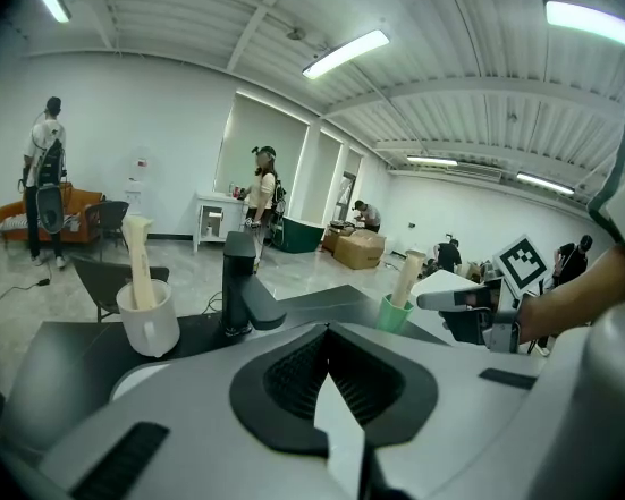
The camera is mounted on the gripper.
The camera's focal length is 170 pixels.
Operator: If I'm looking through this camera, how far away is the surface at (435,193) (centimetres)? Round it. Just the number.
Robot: 381
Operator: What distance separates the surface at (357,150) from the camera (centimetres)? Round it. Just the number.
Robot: 392
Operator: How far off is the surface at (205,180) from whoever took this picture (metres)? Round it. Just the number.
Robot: 2.33
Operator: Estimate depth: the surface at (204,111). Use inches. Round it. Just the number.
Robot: 74
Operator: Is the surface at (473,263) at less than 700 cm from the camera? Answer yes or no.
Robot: yes
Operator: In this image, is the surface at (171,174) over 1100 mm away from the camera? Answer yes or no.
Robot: yes
